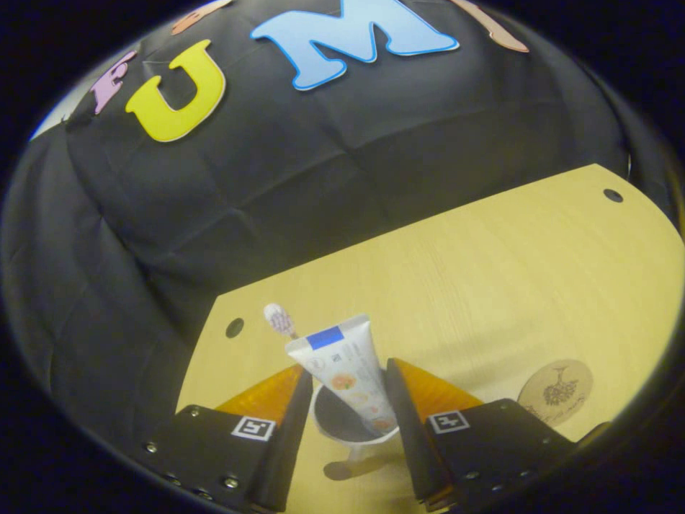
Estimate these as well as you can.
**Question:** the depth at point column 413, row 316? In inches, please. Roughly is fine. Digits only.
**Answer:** 11

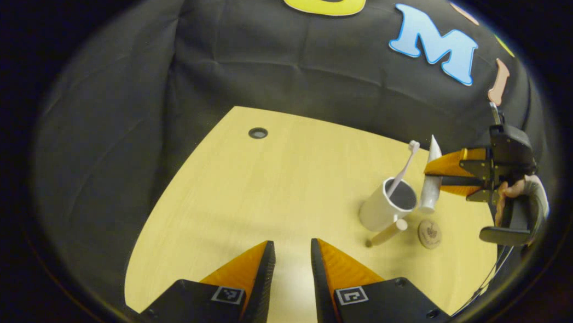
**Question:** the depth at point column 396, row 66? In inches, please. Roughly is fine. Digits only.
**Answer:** 18

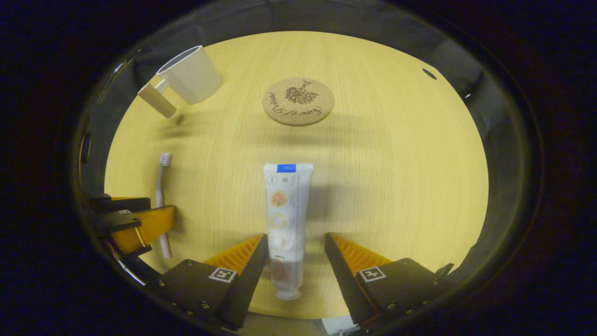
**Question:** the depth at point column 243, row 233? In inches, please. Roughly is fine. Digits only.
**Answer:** 6

